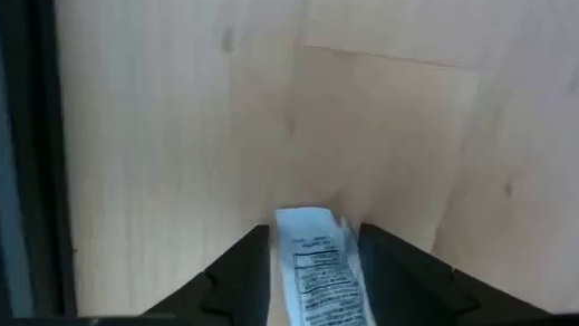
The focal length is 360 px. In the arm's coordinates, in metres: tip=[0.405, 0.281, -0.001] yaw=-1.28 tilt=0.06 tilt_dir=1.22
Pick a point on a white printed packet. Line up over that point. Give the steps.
White printed packet: at (317, 287)
Spot straight below the gripper: (313, 236)
Offset right in the picture ~ 0.002 m
Offset up in the picture ~ -0.009 m
Picture right, in the arm's axes = (cos(yaw), sin(yaw)) = (cos(-1.28), sin(-1.28)) = (0.287, -0.958)
Picture up, in the arm's axes = (-sin(yaw), cos(yaw)) = (0.958, 0.287)
Move = offset right * picture right + offset up * picture up = 0.002 * (0.287, -0.958) + (-0.009) * (0.958, 0.287) = (-0.008, -0.004) m
Target = tip + move = (0.405, 0.281) + (-0.008, -0.004) = (0.397, 0.277) m
Distance to move = sqrt((-0.008)**2 + (-0.004)**2) = 0.009 m
Lined up already (within 0.02 m)? 0.009 < 0.02, so yes
